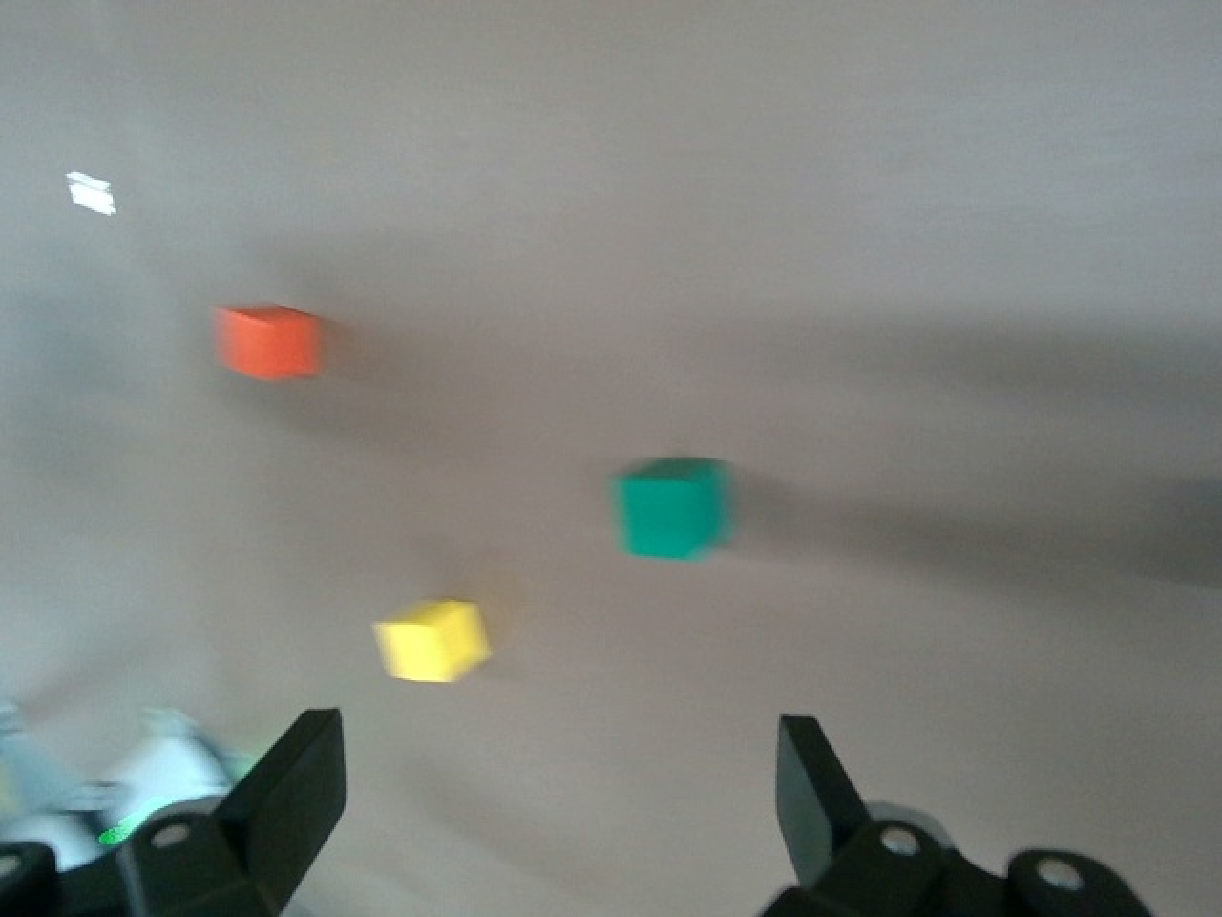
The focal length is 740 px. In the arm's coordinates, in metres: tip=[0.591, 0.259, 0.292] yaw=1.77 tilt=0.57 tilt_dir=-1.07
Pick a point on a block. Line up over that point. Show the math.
Block: pixel (434, 640)
Spot straight below the gripper: (867, 443)
Gap right in the image ≈ -0.304 m
Gap up in the image ≈ -0.188 m
Image right, in the arm's axes = (cos(yaw), sin(yaw)) = (cos(1.77), sin(1.77)) = (-0.198, 0.980)
Image up, in the arm's axes = (-sin(yaw), cos(yaw)) = (-0.980, -0.198)
Move = gap right × image right + gap up × image up = -0.304 × (-0.198, 0.980) + (-0.188) × (-0.980, -0.198) = (0.244, -0.261) m
Target = tip + move = (0.591, 0.259) + (0.244, -0.261) = (0.835, -0.002) m
Distance to move = √(0.244² + (-0.261)²) = 0.357 m
Already lined up (within 0.02 m)? 0.357 ≥ 0.02, so no
